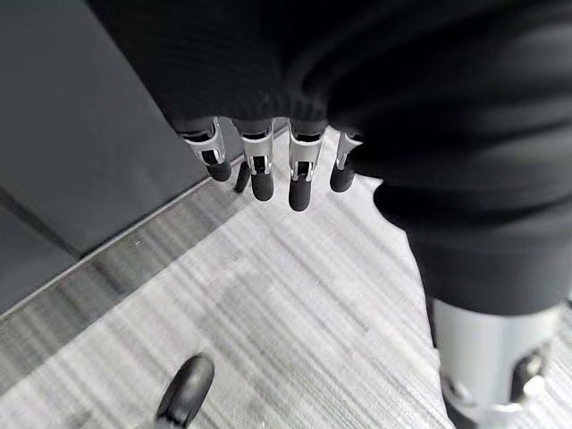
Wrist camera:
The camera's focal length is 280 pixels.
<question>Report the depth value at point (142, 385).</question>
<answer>Approx. 60 cm.</answer>
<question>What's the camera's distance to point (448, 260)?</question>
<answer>Approx. 6 cm.</answer>
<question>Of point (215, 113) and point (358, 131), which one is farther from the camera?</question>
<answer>Point (215, 113).</answer>
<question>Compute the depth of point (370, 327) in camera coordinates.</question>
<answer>Approx. 72 cm.</answer>
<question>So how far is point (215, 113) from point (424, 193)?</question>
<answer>Approx. 7 cm.</answer>
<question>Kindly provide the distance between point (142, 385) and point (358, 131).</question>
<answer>Approx. 73 cm.</answer>
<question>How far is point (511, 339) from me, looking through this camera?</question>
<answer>Approx. 8 cm.</answer>
